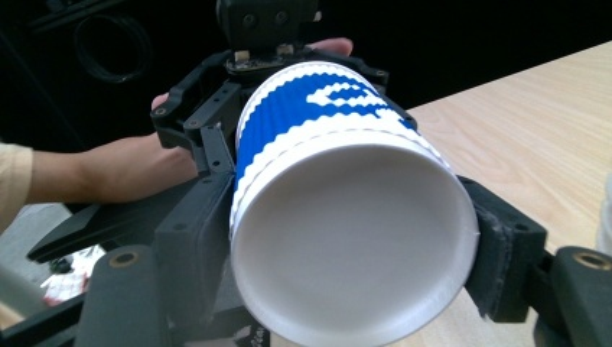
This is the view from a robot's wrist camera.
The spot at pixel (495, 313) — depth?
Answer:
Approximately 69 millimetres.
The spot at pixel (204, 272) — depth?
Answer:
Approximately 64 millimetres.
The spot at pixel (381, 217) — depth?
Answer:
Approximately 68 millimetres.
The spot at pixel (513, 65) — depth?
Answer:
Approximately 1061 millimetres.
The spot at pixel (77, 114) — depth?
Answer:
Approximately 1216 millimetres.
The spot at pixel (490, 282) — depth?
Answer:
Approximately 70 millimetres.
